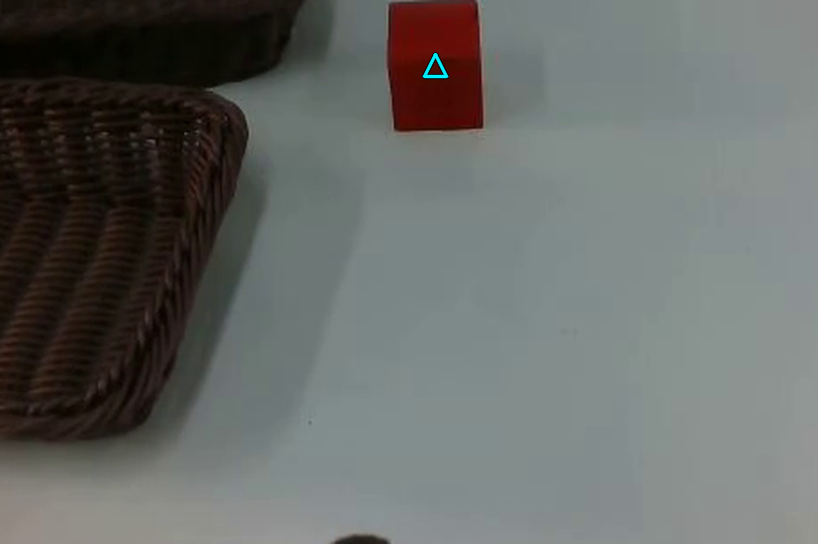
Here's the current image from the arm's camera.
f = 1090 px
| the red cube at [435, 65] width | 4.8 cm |
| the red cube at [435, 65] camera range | 55.7 cm |
